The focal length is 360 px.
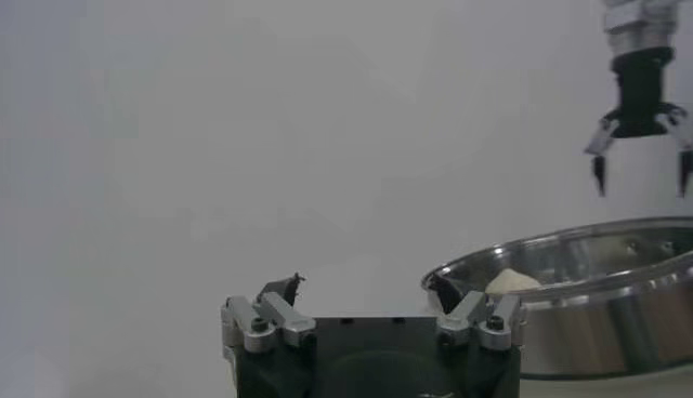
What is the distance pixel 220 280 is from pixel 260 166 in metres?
0.223

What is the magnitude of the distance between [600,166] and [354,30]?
0.492 m

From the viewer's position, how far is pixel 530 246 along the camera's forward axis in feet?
1.661

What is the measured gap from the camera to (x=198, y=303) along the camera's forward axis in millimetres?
646

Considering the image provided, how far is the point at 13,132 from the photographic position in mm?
616

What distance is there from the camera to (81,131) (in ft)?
2.069

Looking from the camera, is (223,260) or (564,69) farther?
(564,69)

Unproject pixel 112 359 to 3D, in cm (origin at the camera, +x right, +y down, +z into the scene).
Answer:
(-42.0, 28.3, 62.7)

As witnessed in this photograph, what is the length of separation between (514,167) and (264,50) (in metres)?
0.551

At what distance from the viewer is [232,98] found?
665 millimetres

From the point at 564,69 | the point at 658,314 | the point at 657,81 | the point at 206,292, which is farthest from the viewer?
the point at 564,69

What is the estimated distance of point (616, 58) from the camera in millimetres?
471

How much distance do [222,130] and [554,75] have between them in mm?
707

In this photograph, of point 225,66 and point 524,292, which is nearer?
point 524,292

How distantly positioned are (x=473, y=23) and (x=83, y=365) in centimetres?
98.9

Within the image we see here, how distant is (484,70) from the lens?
0.736 metres

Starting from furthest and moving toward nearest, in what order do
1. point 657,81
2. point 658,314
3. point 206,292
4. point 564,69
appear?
point 564,69
point 206,292
point 657,81
point 658,314

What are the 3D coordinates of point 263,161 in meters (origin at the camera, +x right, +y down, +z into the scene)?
(-0.158, -0.072, 0.667)

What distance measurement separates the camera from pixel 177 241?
2.117 ft

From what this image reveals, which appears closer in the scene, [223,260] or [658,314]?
[658,314]

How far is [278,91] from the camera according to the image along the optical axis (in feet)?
2.217

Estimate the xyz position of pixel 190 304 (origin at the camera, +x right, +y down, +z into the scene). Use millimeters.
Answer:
(-288, 189, 644)

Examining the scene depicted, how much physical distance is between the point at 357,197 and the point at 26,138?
59.6 cm
